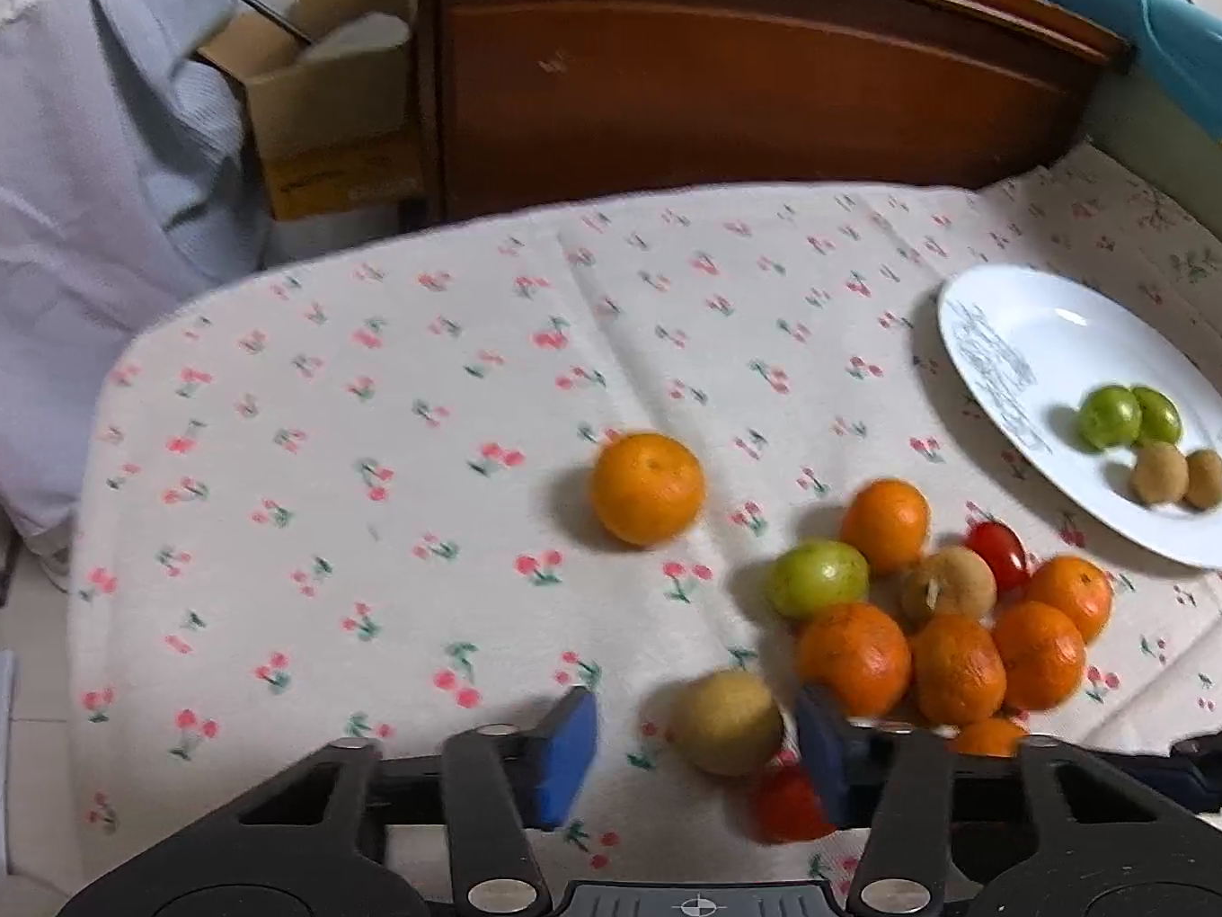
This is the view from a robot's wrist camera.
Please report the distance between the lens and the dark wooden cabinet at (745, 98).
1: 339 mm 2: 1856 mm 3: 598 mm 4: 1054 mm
1
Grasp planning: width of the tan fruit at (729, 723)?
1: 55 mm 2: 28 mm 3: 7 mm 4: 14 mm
2
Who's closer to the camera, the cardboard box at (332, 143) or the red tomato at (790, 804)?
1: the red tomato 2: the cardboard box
1
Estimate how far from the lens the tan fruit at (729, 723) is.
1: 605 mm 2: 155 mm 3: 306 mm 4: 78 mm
2
